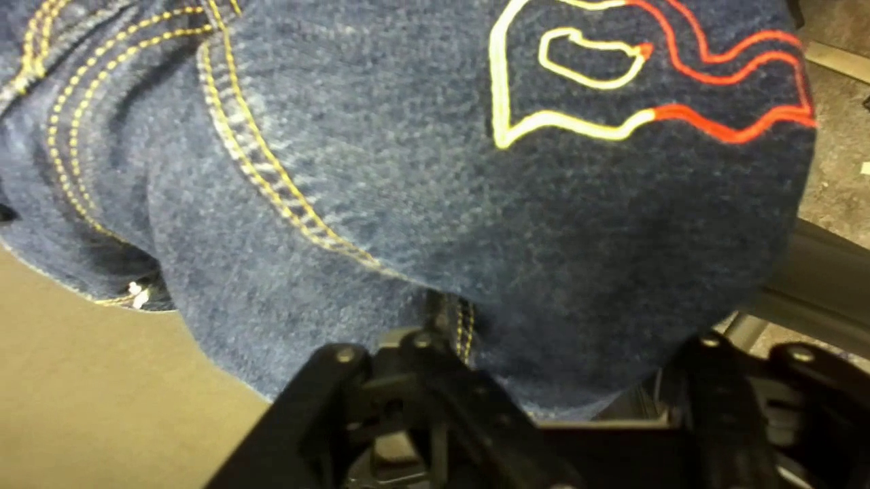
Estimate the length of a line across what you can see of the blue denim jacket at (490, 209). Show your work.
True span ≈ 22.0 cm
Endpoints: (12, 209), (795, 209)
Apparent span = 795 - 12 = 783 px
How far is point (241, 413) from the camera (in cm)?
172.7
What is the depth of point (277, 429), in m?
0.092
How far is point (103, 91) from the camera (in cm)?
13.3
